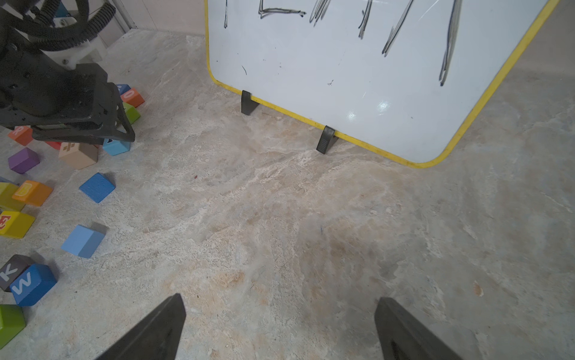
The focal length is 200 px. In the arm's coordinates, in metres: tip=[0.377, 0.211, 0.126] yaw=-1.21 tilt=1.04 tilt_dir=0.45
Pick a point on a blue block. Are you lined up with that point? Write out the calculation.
Blue block: at (96, 188)
Where the gripper would land if it went straight down: (296, 318)
Gap right in the picture: about -0.272 m
Gap up in the picture: about 0.144 m
Picture right, in the arm's axes = (cos(yaw), sin(yaw)) = (cos(-1.21), sin(-1.21)) = (0.353, -0.936)
Picture up, in the arm's axes = (-sin(yaw), cos(yaw)) = (0.936, 0.353)
Move = gap right * picture right + gap up * picture up = -0.272 * (0.353, -0.936) + 0.144 * (0.936, 0.353) = (0.039, 0.305) m
Goal = tip + move = (0.377, 0.211) + (0.039, 0.305) = (0.416, 0.516) m
Distance to move = sqrt(0.039^2 + 0.305^2) = 0.307 m
Lined up (within 0.02 m)? 0.307 >= 0.02, so no
